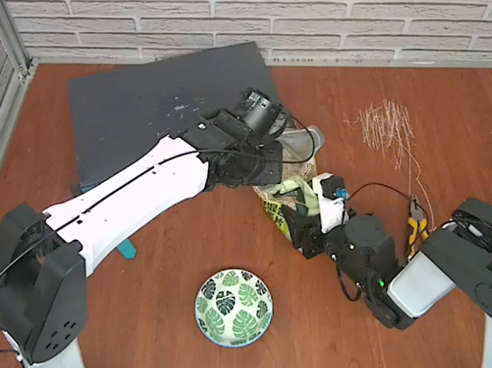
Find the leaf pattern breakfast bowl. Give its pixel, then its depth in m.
(234, 307), 0.858 m
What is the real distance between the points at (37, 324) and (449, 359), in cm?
66.8
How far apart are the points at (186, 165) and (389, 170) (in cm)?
60.1
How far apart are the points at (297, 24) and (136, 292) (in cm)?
67.3
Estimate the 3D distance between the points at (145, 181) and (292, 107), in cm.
65.3
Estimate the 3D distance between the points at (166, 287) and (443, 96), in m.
0.748
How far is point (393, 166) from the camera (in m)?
1.052
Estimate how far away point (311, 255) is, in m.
0.859
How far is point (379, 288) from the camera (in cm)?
76.3
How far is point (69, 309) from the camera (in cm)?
46.4
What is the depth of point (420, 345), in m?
0.838
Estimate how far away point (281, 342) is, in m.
0.836
